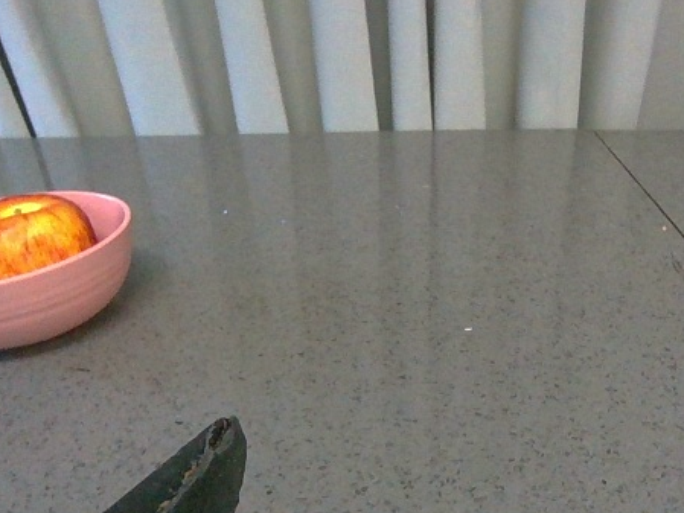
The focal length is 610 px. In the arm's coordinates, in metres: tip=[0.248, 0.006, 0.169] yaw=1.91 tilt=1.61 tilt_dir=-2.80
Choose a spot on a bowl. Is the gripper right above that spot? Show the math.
Bowl: pixel (26, 302)
Going straight down, the gripper lands: below the picture
Error right in the picture ~ -0.205 m
Error up in the picture ~ 0.177 m
Picture right, in the arm's axes = (cos(yaw), sin(yaw)) = (cos(1.91), sin(1.91)) = (-0.333, 0.943)
Picture up, in the arm's axes = (-sin(yaw), cos(yaw)) = (-0.943, -0.333)
Move = error right * picture right + error up * picture up = -0.205 * (-0.333, 0.943) + 0.177 * (-0.943, -0.333) = (-0.099, -0.252) m
Goal = tip + move = (0.248, 0.006) + (-0.099, -0.252) = (0.149, -0.246) m
Length of the move = sqrt((-0.099)**2 + (-0.252)**2) = 0.271 m
Lined up (within 0.02 m)? 0.271 >= 0.02, so no
